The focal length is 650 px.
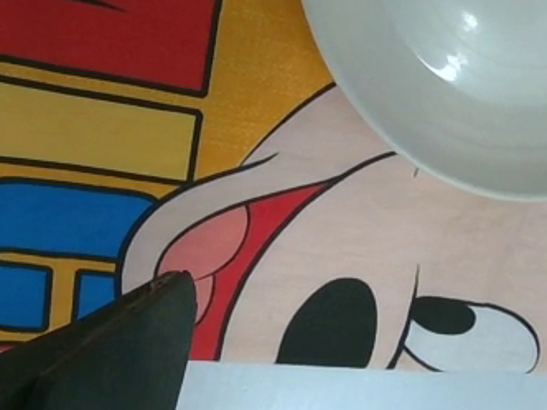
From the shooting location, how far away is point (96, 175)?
0.738 ft

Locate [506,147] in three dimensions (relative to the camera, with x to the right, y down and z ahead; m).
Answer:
(0.088, -0.022, 0.235)

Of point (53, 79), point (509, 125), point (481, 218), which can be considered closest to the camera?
point (53, 79)

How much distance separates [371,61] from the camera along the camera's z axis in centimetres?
20.9

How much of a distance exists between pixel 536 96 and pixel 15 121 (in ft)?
0.597

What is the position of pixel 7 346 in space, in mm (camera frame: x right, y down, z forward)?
(-93, 50, 243)

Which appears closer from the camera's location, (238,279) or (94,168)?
(94,168)

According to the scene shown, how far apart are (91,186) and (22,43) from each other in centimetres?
4.9

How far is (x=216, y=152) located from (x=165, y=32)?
0.142 ft

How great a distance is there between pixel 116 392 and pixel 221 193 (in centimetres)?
12.8

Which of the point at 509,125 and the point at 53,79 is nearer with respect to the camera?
the point at 53,79

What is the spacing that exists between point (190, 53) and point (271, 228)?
70 mm

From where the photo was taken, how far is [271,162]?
233 mm

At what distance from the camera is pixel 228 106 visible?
0.223 meters

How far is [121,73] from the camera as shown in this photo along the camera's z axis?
0.213m

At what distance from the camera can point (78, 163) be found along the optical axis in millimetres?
222

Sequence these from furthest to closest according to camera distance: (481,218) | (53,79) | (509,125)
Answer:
(481,218)
(509,125)
(53,79)

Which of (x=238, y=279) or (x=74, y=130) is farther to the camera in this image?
(x=238, y=279)

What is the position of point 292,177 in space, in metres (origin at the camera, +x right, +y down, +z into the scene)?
(0.007, -0.010, 0.237)

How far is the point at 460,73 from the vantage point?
0.228 m

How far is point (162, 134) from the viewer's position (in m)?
0.223

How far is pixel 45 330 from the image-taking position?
0.244 meters

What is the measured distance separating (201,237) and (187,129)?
41mm
